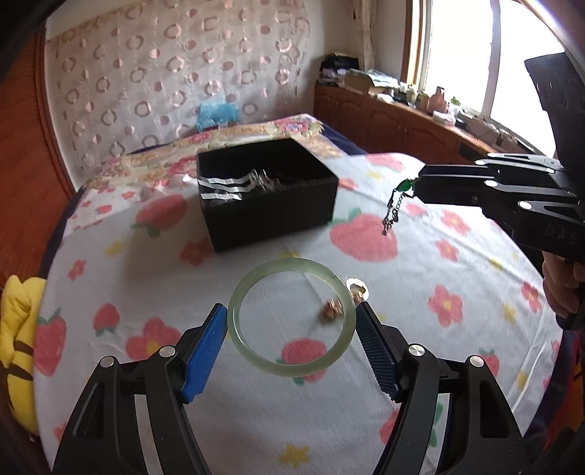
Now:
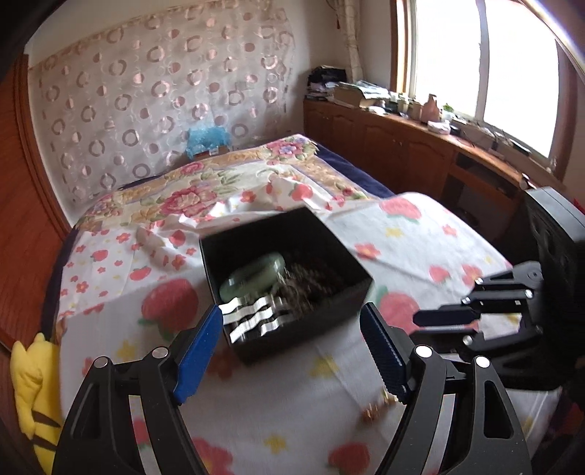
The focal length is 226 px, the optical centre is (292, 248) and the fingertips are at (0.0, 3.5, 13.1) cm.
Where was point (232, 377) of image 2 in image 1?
[202, 264]
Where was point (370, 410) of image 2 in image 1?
[332, 303]
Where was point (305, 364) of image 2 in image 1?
[272, 255]
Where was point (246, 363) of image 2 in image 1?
[217, 251]
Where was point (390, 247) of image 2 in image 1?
[368, 184]
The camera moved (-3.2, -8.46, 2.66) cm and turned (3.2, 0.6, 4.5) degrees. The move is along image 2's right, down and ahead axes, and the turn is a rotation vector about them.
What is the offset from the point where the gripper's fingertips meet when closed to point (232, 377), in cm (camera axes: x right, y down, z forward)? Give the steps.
Match in image 1: (202, 264)
Lens distortion: too large to triangulate
Depth by eye ~ 17.4 cm
Right of the camera ~ -5.4 cm
Down from the camera ~ 11.7 cm
Offset = (right, down, depth) - fingertips = (-5.4, 11.7, 17.4) - (0.0, 3.5, 13.1) = (-5.4, 8.2, 4.3) cm
Between the fingers? no
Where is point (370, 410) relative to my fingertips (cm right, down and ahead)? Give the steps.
Match in image 1: (332, 303)
Lens distortion: too large to triangulate
Depth by eye ~ 14.8 cm
Right of the camera ~ 6.7 cm
Down from the camera ~ 13.9 cm
Offset = (right, down, depth) - fingertips = (6.7, 13.9, 14.8) - (0.0, 3.5, 13.1) = (6.7, 10.4, 1.7) cm
Between the fingers? no
